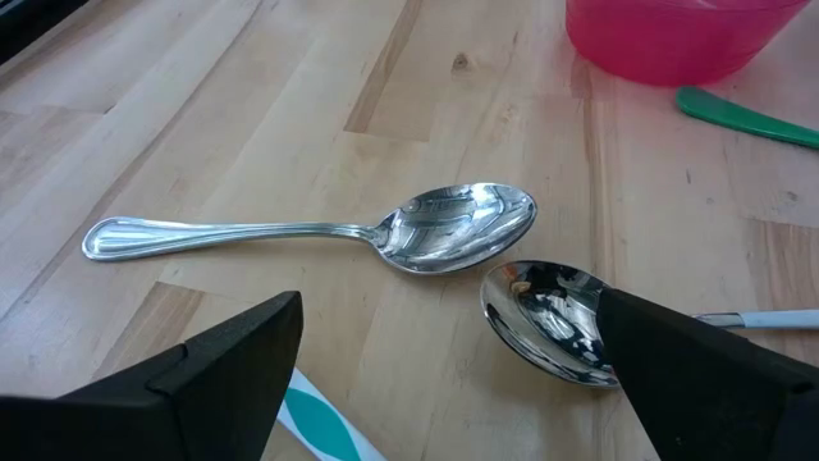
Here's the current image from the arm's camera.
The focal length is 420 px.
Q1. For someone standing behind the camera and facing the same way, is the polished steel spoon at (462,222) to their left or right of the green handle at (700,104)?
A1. Left.

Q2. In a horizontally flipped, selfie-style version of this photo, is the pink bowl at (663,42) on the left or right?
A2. Left.

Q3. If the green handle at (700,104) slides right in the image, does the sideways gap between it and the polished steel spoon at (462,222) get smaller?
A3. No.

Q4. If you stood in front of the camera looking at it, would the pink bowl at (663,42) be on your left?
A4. Yes.

